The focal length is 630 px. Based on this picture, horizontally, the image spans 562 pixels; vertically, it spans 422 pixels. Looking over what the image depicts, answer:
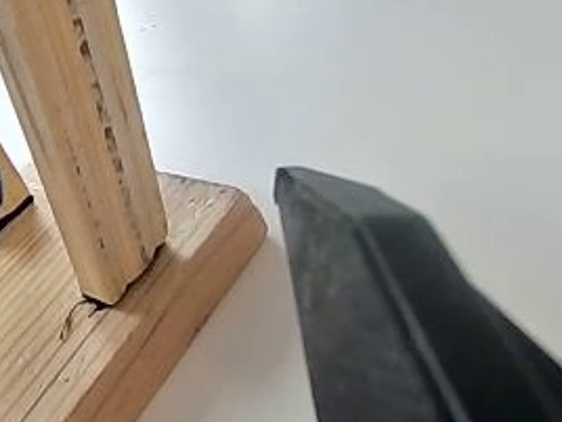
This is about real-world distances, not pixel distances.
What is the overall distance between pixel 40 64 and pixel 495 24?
238 mm

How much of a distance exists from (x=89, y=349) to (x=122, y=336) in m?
0.012

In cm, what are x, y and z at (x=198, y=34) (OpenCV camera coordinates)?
(-5.5, -11.8, 41.6)

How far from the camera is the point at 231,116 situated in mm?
327

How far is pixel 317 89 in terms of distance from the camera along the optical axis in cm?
32.3

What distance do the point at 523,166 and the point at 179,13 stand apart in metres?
0.291

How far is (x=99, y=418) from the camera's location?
0.648 ft

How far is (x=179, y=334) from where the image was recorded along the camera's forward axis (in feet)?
0.725

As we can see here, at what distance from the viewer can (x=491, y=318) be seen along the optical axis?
7.0 cm

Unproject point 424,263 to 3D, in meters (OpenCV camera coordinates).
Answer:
(0.015, 0.005, 0.074)

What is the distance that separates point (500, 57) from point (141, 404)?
0.694 ft

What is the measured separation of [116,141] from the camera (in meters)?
0.183

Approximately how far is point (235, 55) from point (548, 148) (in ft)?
0.613

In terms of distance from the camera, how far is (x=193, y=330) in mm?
226

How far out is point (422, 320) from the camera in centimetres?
6.8

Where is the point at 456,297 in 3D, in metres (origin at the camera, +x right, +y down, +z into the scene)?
(0.017, 0.008, 0.071)

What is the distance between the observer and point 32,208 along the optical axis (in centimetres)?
27.7

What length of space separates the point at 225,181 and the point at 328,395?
20.6 cm
